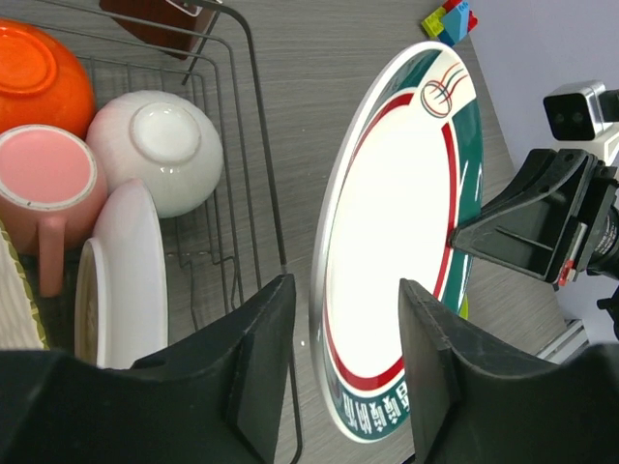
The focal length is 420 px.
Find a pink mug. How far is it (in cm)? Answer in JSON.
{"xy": [37, 176], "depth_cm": 25.8}
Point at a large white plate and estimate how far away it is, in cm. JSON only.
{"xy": [401, 195], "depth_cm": 23.8}
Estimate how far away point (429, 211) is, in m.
0.269
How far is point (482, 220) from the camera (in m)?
0.295
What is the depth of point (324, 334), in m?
0.160
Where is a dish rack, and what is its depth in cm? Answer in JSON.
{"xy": [222, 237], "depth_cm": 44.6}
